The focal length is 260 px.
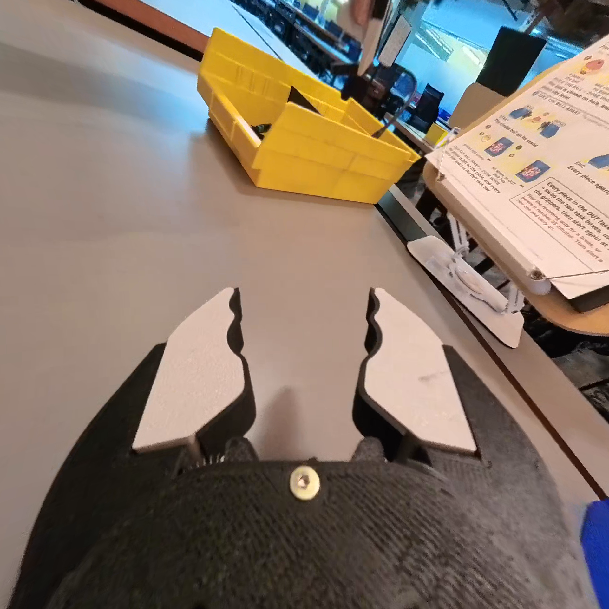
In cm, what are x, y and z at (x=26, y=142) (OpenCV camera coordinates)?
(-22.8, -13.3, 20.9)

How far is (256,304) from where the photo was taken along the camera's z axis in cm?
21.2

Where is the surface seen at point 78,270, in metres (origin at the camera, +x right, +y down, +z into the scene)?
(-0.145, -0.022, 0.164)

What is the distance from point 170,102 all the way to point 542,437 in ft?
2.089

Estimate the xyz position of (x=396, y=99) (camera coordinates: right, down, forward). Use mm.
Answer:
(1623, -3636, 4531)

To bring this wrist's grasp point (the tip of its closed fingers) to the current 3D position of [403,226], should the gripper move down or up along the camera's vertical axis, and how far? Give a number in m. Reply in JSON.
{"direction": "up", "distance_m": 0.142}

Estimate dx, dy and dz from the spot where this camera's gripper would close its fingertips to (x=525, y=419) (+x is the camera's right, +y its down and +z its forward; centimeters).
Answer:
(24.5, 13.5, 13.9)

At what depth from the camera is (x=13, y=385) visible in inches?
4.65

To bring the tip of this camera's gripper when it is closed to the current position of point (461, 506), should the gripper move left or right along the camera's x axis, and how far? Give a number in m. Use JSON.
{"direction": "right", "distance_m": 0.029}

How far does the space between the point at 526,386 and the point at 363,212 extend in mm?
342

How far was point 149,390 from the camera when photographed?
72 millimetres

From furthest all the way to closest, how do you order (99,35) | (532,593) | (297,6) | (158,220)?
(297,6), (99,35), (158,220), (532,593)

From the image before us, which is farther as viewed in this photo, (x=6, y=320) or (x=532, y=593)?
(x=6, y=320)

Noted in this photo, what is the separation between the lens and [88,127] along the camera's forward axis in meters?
0.255

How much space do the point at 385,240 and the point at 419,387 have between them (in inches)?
14.77

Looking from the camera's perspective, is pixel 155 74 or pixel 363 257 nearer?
pixel 363 257

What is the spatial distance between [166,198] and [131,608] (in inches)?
10.79

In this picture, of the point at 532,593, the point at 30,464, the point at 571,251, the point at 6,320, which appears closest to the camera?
the point at 532,593

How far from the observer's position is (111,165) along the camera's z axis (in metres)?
0.237

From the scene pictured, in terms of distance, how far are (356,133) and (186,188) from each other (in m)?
0.218

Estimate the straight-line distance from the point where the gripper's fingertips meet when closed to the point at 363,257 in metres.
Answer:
0.224

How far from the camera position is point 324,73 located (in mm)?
3164

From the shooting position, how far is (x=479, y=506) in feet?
0.165

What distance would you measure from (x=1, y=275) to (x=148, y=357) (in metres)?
0.137

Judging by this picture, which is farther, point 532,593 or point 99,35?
point 99,35

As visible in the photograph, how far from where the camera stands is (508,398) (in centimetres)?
29.3

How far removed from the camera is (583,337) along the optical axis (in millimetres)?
1273
